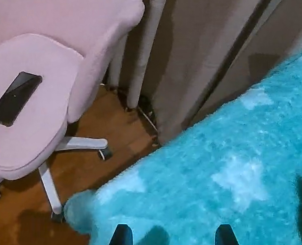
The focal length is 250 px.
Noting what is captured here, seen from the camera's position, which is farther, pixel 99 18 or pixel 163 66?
pixel 163 66

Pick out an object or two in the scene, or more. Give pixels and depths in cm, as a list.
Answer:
- pink swivel chair (23, 88): 61.0 cm
- blanket (239, 178): 20.2 cm

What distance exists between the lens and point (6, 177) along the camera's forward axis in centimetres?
51.6

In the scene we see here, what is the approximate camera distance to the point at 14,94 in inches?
23.39

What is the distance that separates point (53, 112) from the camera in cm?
59.2

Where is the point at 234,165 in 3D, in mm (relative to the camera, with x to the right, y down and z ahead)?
(72, 36, 208)

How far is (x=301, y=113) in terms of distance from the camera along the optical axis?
0.820 ft

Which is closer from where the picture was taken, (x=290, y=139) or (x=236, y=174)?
(x=236, y=174)

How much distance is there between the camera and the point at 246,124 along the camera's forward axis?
0.766 feet

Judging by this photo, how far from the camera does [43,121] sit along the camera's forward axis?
0.573 m

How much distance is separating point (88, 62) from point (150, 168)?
0.399 m

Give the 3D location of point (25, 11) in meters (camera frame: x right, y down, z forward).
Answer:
(-0.388, -0.357, 0.651)

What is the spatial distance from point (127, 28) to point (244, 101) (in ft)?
1.265

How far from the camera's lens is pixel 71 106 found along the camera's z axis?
1.955 ft

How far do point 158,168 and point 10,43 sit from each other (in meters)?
0.738

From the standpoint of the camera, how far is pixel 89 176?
3.176 ft

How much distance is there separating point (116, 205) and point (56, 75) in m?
0.565

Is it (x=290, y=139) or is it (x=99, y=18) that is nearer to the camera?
(x=290, y=139)
